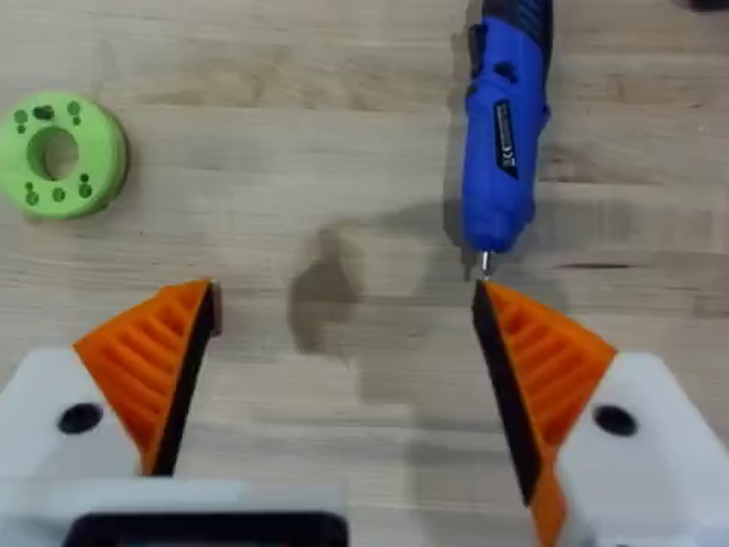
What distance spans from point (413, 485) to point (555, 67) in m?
0.318

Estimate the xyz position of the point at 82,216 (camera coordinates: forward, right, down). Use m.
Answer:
(0.395, -0.205, -0.042)

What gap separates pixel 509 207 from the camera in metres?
0.360

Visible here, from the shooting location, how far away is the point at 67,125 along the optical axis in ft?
1.230

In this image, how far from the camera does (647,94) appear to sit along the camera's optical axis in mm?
401

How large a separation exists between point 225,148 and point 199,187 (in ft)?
0.113

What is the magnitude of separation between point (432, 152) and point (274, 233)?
0.128 metres

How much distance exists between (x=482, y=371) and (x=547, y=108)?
0.187 meters

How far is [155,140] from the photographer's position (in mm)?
397

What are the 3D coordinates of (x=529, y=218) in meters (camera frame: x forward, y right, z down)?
(0.368, 0.107, -0.036)

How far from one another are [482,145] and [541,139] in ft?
0.213

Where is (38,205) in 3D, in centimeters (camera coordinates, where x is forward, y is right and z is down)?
(37.7, -22.8, -4.7)

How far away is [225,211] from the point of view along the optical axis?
40.0 centimetres

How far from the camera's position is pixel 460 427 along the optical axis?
409 mm

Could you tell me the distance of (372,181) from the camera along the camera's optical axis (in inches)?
15.78

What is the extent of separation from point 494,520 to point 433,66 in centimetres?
33.2

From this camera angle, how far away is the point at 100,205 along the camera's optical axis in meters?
0.392

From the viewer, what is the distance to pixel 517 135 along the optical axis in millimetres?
358
